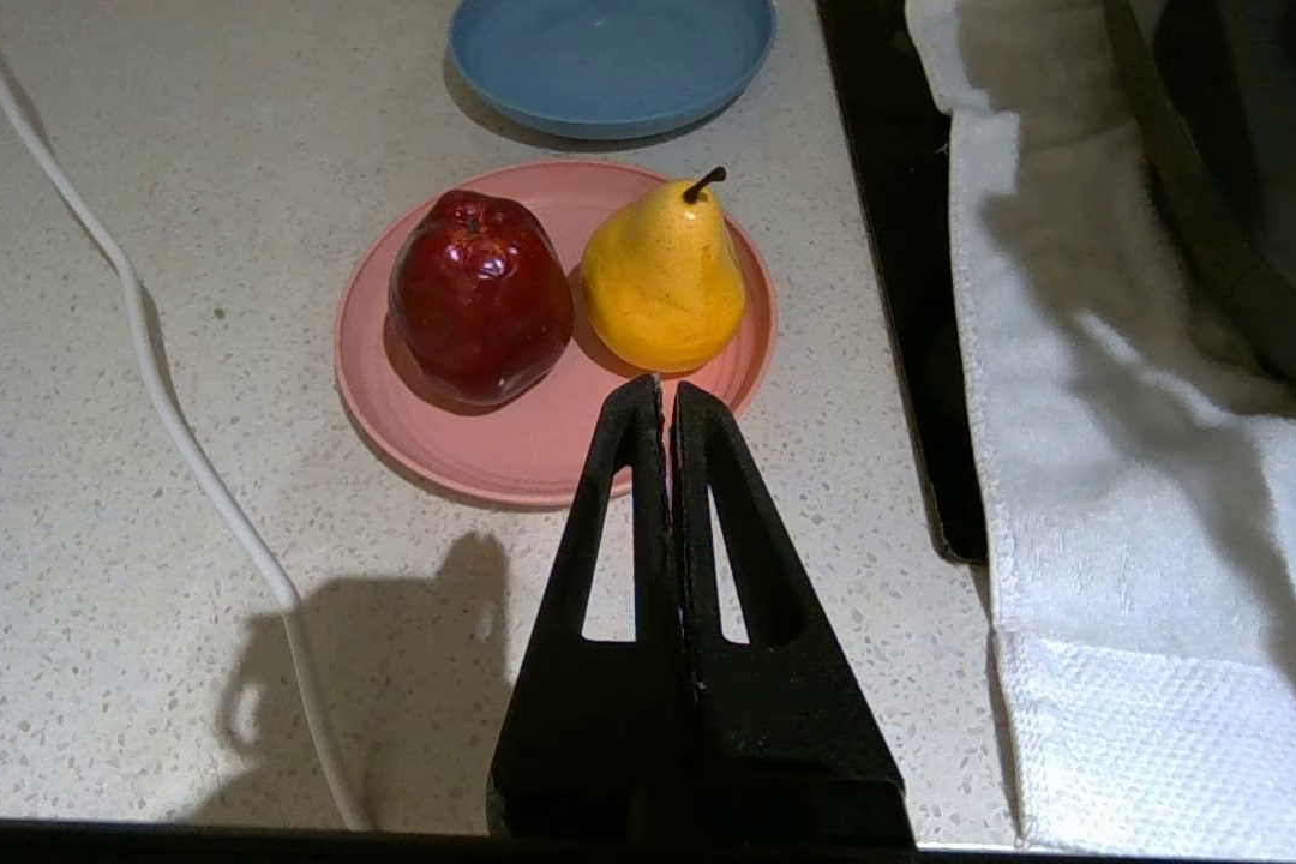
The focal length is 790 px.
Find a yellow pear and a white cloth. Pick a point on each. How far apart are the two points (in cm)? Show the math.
Yellow pear: pixel (666, 276), depth ≈ 31.3 cm
White cloth: pixel (1107, 480), depth ≈ 31.8 cm
Difference in the image plane ≈ 19.8 cm
Depth difference = 31.8 - 31.3 = 0.5 cm
Distance = √(difference in the image plane² + depth difference²) = √(19.8² + 0.5²) = 19.8 cm
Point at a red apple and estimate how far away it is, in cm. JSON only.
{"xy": [479, 294], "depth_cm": 30.2}
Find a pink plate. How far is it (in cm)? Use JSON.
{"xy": [519, 445], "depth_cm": 35.2}
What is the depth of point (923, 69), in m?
0.487
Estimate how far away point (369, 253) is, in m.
0.397
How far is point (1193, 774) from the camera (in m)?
0.264
